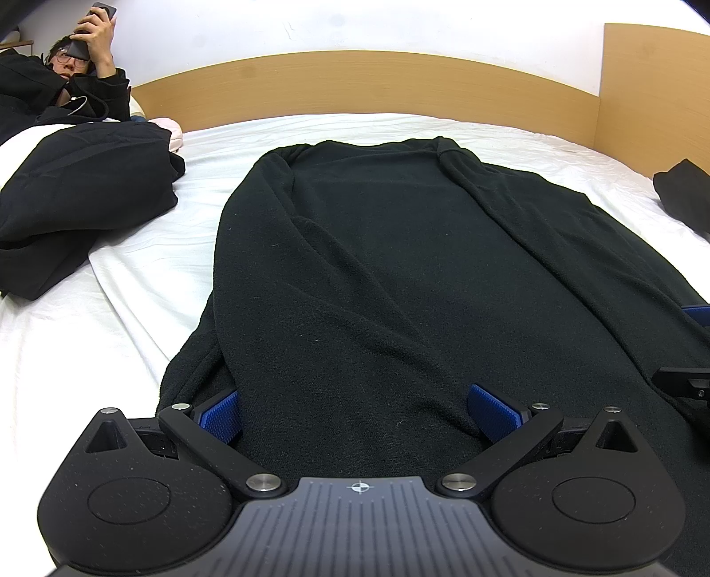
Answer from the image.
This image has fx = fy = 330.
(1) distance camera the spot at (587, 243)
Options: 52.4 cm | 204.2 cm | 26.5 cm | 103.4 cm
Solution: 26.5 cm
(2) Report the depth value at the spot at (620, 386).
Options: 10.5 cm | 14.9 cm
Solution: 14.9 cm
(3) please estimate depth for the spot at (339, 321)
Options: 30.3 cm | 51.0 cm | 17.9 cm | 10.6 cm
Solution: 17.9 cm
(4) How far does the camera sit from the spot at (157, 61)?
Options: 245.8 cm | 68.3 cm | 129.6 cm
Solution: 68.3 cm
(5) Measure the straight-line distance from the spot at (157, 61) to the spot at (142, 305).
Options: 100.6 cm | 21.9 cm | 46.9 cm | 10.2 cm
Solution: 100.6 cm
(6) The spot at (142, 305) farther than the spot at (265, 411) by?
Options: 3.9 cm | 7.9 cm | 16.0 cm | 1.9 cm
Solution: 7.9 cm
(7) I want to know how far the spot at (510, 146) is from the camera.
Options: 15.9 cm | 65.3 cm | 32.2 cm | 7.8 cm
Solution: 65.3 cm
